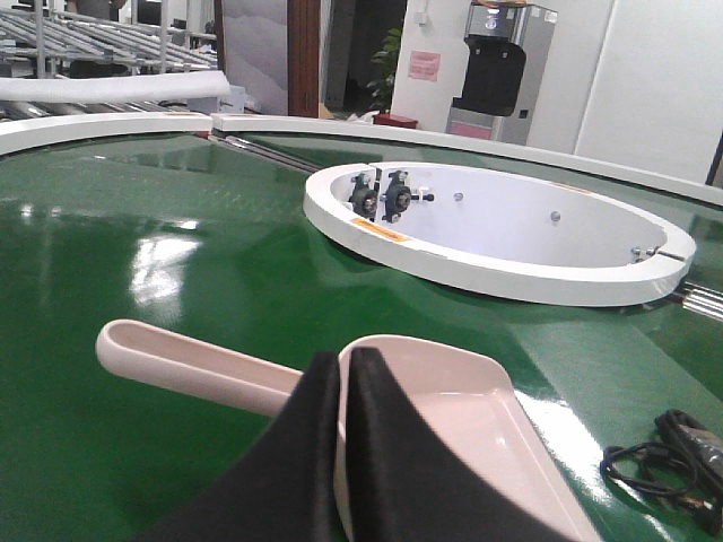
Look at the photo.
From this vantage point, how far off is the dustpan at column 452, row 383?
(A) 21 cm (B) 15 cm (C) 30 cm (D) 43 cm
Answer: (D) 43 cm
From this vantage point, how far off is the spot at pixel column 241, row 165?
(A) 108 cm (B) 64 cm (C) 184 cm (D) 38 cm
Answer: (A) 108 cm
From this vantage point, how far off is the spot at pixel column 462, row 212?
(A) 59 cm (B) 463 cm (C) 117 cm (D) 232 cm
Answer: (C) 117 cm
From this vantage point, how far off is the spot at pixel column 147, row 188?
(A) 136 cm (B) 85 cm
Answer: (B) 85 cm
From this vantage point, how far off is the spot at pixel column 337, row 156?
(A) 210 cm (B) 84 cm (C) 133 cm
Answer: (C) 133 cm
